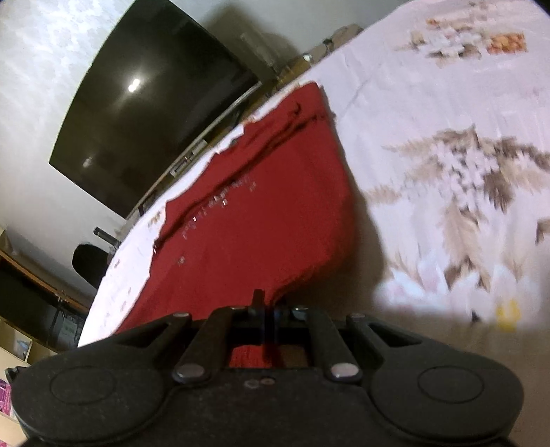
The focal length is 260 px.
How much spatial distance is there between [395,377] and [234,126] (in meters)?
1.130

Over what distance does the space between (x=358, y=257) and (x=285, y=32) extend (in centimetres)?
127.2

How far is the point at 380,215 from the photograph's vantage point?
198 millimetres

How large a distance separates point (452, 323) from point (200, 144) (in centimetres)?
126.2

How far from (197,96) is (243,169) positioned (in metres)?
0.798

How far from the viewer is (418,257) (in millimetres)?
154

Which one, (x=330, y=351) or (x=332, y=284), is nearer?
(x=330, y=351)

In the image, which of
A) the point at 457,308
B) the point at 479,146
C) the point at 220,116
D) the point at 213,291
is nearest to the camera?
the point at 457,308

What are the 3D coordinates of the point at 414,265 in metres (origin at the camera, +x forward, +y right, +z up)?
(0.153, 0.092, -0.027)

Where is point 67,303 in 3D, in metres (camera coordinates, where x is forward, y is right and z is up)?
(2.230, -2.417, -0.902)

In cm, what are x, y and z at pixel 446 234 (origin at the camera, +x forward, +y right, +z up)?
(14.7, 11.5, -0.6)

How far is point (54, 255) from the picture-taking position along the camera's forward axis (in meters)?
2.134

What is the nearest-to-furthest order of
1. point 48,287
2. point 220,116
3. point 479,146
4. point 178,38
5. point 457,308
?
1. point 457,308
2. point 479,146
3. point 178,38
4. point 220,116
5. point 48,287

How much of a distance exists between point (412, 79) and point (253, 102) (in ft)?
3.023

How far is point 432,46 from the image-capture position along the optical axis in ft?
0.917

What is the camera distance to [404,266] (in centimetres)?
15.8

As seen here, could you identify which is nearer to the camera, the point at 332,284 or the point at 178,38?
the point at 332,284

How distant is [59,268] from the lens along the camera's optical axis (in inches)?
90.67

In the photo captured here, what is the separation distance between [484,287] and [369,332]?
9.6 centimetres

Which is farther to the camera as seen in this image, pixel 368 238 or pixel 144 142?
pixel 144 142

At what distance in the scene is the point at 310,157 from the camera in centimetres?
30.6

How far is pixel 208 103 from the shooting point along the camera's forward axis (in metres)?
1.042

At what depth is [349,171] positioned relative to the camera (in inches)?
10.05
